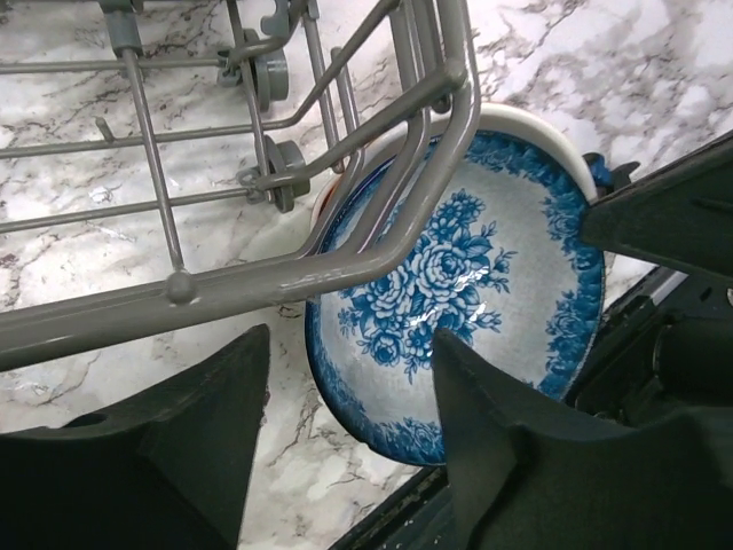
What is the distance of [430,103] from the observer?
0.097 metres

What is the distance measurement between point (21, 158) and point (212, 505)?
0.588ft

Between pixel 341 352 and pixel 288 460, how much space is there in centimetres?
9.5

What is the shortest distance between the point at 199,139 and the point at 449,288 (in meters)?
0.139

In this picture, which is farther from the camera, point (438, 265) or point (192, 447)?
point (438, 265)

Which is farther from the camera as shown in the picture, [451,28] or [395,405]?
[395,405]

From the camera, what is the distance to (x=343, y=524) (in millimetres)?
248

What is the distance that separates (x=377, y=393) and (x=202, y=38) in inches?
7.32

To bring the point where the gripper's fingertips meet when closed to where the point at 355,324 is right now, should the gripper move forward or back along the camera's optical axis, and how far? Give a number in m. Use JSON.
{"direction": "forward", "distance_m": 0.035}

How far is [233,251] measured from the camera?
0.731 feet

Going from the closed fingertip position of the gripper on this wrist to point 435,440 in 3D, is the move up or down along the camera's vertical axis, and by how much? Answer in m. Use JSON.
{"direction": "down", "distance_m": 0.044}

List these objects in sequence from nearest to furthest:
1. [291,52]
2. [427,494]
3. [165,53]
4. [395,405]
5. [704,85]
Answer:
[395,405] < [165,53] < [291,52] < [427,494] < [704,85]

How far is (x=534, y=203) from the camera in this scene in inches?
6.86

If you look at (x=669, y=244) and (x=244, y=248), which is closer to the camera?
(x=669, y=244)

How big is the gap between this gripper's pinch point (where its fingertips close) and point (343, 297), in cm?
3.7

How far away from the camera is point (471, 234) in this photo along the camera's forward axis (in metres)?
0.191

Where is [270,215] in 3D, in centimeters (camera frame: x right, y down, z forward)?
(-5.1, -3.3, 22.9)

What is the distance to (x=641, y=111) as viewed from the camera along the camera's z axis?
1.086 ft

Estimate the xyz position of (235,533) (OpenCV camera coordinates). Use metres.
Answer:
(-0.034, 0.063, 0.111)

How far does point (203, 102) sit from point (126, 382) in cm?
13.7

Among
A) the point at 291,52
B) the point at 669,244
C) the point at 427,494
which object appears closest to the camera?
the point at 669,244

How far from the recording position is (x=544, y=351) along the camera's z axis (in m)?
0.190

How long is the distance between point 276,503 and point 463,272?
0.155 meters

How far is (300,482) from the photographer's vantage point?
0.782 feet

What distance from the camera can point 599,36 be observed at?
0.313 metres

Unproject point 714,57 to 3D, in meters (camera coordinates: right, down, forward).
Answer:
(0.279, -0.181, 0.361)

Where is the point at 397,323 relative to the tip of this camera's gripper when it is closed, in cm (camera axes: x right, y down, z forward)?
(1.9, 0.0, 4.7)
